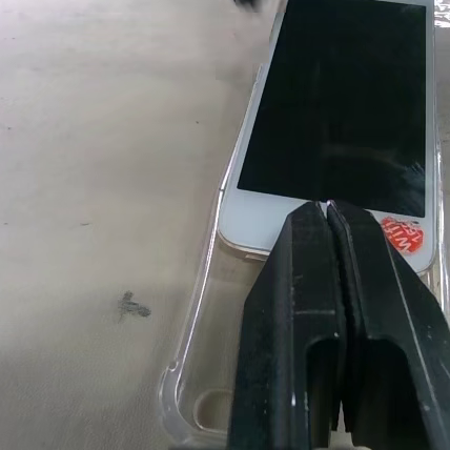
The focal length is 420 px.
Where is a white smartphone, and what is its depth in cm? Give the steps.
Position in the image: (339, 126)
Edges: (249, 108), (434, 127)
Size in pixels = √((434 − 249)² + (127 − 108)²) = 186 px
Physical size ≈ 5.5 cm
Depth = focal length × physical size / size in pixels = 420 × 5.5 / 186 = 12.4 cm
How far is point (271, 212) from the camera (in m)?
0.105
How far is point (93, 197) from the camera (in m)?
0.110
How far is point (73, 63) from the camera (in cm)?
14.2
